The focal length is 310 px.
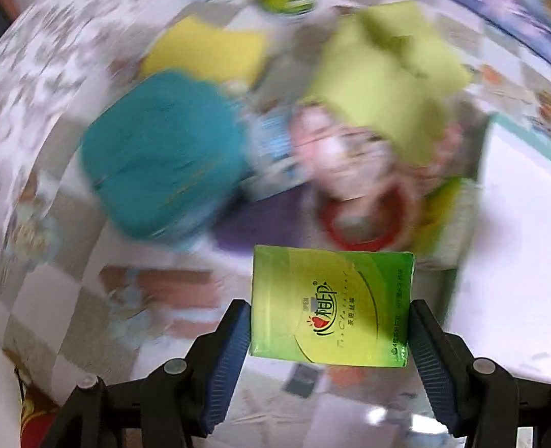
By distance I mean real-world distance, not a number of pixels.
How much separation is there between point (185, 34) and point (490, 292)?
344mm

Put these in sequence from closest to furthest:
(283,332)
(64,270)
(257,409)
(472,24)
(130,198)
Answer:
(283,332) → (130,198) → (257,409) → (64,270) → (472,24)

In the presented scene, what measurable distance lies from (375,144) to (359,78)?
42mm

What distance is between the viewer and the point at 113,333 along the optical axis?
205mm

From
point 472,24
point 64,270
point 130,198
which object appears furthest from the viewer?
point 472,24

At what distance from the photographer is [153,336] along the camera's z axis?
0.206 metres

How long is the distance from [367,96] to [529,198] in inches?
8.54

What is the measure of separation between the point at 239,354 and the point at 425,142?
0.179 m

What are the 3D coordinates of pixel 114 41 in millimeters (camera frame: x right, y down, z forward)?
(-188, -197, 269)

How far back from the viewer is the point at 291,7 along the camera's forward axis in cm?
24.6

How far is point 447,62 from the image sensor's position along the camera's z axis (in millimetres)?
178

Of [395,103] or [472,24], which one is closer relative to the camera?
[395,103]

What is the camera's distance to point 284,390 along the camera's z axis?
19.8 centimetres

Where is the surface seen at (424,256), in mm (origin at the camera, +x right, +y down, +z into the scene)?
(96, 22, 186)

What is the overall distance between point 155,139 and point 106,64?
209 millimetres

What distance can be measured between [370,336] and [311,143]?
4.20 inches

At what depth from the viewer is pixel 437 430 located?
0.612 feet

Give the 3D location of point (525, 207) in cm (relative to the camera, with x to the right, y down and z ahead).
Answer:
(23.7, -1.7, 22.7)

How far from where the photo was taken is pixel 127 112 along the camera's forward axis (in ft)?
0.480

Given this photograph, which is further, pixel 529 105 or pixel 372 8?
pixel 529 105

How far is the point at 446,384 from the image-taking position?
65 millimetres

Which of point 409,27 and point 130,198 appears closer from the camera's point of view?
point 130,198

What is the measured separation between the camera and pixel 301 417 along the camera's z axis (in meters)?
0.193
